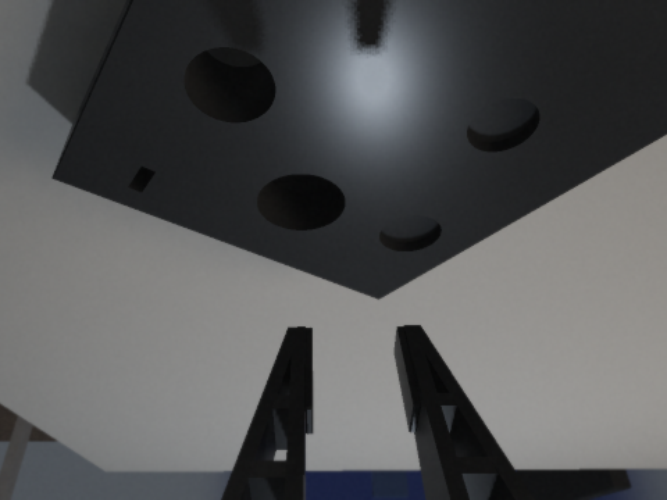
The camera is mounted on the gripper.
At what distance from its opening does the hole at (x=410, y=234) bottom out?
0.2 inches
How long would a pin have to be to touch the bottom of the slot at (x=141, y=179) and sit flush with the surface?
0.3 inches
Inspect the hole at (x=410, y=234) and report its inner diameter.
0.9 inches
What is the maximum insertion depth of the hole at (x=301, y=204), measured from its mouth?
0.8 inches
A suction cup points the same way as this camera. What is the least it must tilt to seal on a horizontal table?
56 degrees
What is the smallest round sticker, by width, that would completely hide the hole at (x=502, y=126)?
0.8 inches
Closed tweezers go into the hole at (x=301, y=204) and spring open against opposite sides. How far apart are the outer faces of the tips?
1.2 inches
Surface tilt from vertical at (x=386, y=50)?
90 degrees
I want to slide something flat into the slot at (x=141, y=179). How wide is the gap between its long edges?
0.2 inches
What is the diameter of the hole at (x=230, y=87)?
0.9 inches
